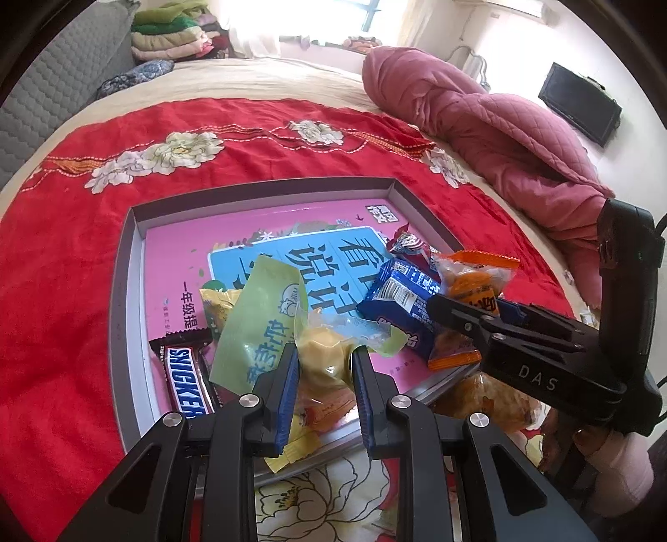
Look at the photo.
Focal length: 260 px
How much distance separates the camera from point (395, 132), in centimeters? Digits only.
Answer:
42.9
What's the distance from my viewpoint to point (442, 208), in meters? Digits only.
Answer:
0.336
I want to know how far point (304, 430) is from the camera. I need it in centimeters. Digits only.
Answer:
11.7
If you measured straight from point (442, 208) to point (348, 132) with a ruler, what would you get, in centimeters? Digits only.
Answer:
22.8
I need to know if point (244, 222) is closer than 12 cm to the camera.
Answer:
No.
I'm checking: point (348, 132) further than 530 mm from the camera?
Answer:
No.
